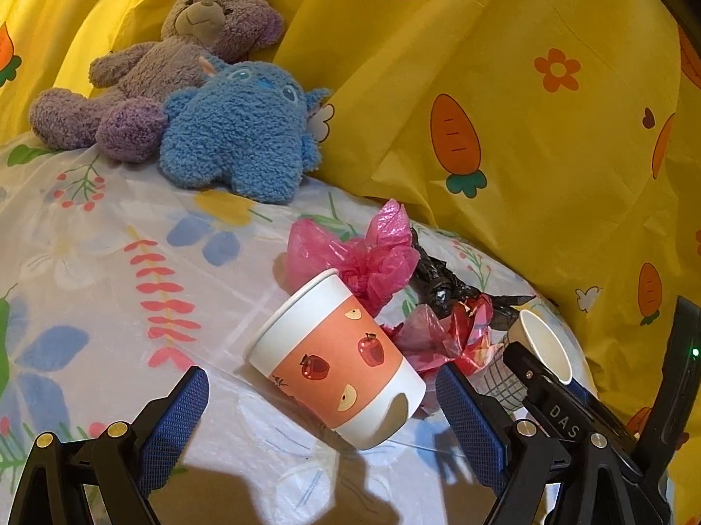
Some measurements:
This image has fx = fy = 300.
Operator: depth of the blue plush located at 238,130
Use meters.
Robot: 0.272 m
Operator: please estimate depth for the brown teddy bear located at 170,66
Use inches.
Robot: 11.5 in
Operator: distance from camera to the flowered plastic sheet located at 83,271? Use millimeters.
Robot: 161 mm
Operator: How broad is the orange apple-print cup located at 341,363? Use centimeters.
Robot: 5.5 cm
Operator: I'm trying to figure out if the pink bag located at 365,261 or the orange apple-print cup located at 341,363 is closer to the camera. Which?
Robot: the orange apple-print cup
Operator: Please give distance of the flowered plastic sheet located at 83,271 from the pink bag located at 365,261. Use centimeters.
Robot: 20.0 cm
